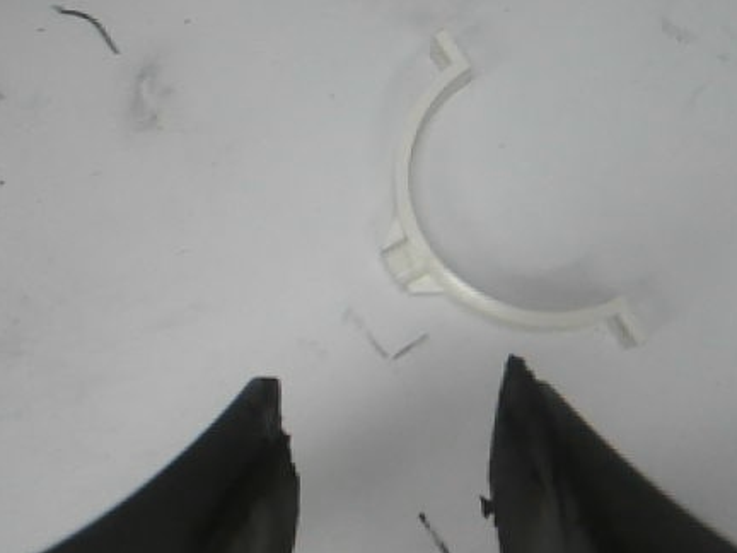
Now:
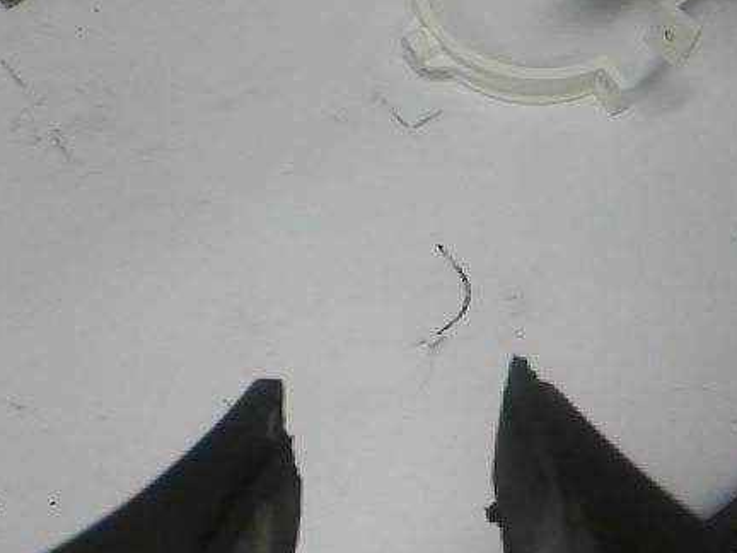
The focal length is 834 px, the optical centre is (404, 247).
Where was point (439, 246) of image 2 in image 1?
[421, 517]
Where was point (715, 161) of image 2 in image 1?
[735, 411]
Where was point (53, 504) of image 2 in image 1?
out of view
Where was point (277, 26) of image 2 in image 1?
[228, 211]
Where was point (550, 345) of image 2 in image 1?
out of view
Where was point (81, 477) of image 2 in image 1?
out of view
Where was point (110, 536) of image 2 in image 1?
on the gripper
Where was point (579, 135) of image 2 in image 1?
[584, 373]
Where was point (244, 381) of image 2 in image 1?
out of view
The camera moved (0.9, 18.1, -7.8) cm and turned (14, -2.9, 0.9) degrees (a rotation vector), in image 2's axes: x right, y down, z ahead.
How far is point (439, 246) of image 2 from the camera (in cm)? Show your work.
Same point in image 1: (421, 517)
Lens distortion: small
Corrected for the turn = (421, 517) rotated by (-14, 2.9, -0.9) degrees = (475, 767)
Disparity in y = 767 - 246 = 521 px
Pixels from centre = 767 - 247 = 520 px
Depth = (focal length · move down - pixels from centre · move ahead) / disparity = (834 · 18.1 - 520 · (-7.8)) / 521 = (15095.4 - (-4056)) / 521 = 19151.4 / 521 = 36.8 cm
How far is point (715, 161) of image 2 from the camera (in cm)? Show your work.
Same point in image 1: (735, 411)
Lens distortion: small
Corrected for the turn = (735, 411) rotated by (-14, 2.9, -0.9) degrees = (820, 639)
Disparity in y = 639 - 161 = 478 px
Pixels from centre = 639 - 247 = 392 px
Depth = (focal length · move down - pixels from centre · move ahead) / disparity = (834 · 18.1 - 392 · (-7.8)) / 478 = (15095.4 - (-3057.6)) / 478 = 18153 / 478 = 38.0 cm
